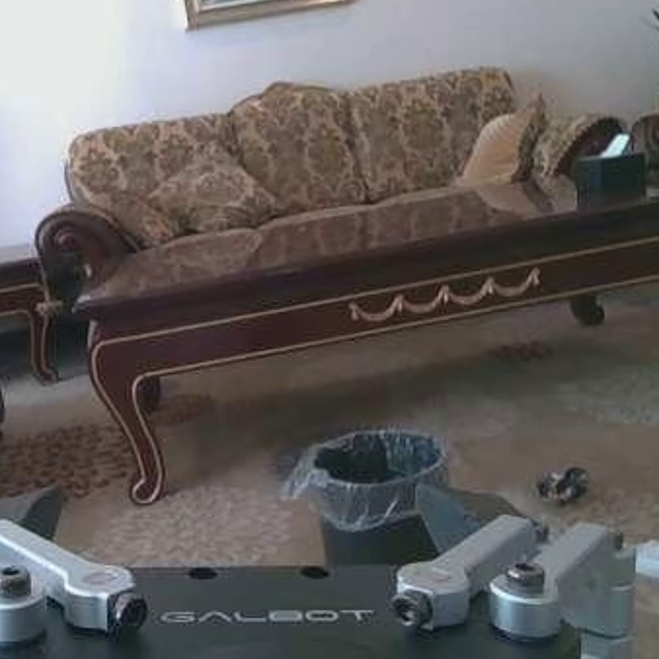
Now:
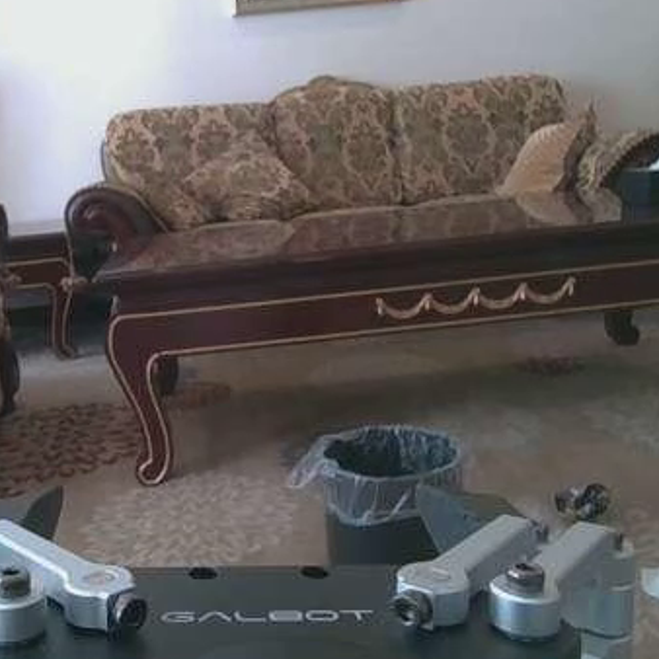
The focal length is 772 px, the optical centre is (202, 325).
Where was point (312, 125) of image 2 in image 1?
[272, 132]
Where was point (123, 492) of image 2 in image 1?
[119, 514]
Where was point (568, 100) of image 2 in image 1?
[517, 90]
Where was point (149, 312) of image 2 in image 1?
[130, 336]
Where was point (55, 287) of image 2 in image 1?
[31, 312]
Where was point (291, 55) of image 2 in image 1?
[245, 64]
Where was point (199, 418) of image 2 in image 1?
[186, 432]
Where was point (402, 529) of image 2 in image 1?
[400, 529]
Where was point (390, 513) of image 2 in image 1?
[384, 517]
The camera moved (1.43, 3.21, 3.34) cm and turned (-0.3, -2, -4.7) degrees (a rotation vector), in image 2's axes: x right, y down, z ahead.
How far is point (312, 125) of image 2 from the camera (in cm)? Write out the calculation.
Match in image 1: (272, 132)
Lens distortion: small
Without the rotation = (272, 132) rotated by (0.3, 2, 4.7) degrees = (315, 134)
Disparity in y = 134 - 125 = 9 px, too small to triangulate
Estimated depth: about 337.5 cm
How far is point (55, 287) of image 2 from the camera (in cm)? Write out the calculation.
Match in image 1: (31, 312)
Lens distortion: small
Without the rotation = (31, 312) rotated by (0.3, 2, 4.7) degrees = (61, 295)
Disparity in y = 295 - 287 = 8 px, too small to triangulate
Estimated depth: about 292.0 cm
